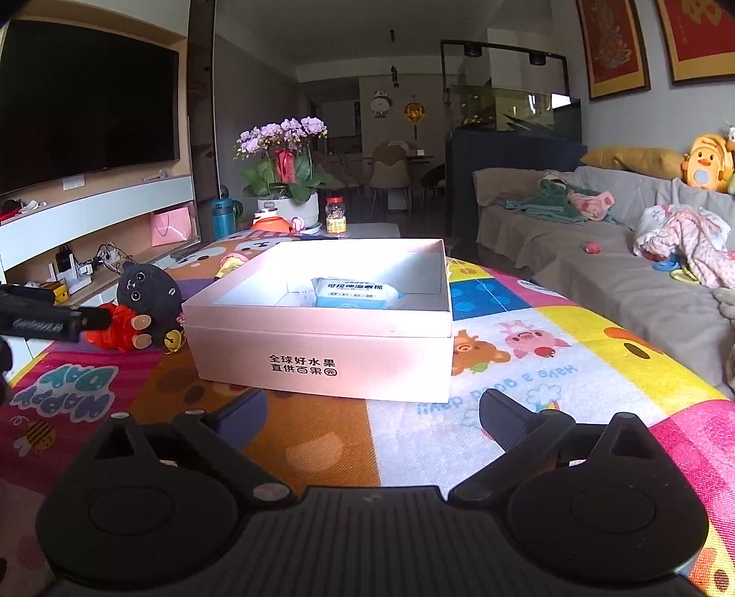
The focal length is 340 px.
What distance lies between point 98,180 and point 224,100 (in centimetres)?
187.5

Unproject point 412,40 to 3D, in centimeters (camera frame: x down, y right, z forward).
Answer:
(-379.8, 58.1, 373.4)

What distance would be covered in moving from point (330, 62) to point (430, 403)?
588.4cm

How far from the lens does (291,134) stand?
1160 millimetres

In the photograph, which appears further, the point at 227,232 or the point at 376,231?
the point at 376,231

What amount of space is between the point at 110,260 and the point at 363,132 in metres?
4.460

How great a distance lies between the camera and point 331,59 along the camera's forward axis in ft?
14.266

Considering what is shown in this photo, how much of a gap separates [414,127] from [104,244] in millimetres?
4516

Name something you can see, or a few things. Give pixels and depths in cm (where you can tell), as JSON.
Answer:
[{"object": "small bell", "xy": [173, 340], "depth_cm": 29.9}, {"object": "black plush", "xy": [147, 291], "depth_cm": 30.9}, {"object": "box", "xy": [322, 354], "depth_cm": 22.2}, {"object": "mat", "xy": [452, 440], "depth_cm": 19.1}, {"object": "red toy", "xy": [117, 325]}, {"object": "blue pack", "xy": [356, 291], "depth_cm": 28.3}]

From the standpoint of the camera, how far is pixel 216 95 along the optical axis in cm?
258.7

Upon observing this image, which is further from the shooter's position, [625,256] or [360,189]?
[360,189]

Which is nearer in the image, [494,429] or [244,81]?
[494,429]

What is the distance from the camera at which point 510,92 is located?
6.494 ft

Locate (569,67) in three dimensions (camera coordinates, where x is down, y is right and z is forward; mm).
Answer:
(-1816, 1490, 1772)

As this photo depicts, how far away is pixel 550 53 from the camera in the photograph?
1.771m

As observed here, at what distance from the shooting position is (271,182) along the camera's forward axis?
1258 millimetres

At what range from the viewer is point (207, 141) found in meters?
2.434

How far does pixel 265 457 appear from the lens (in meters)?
0.184
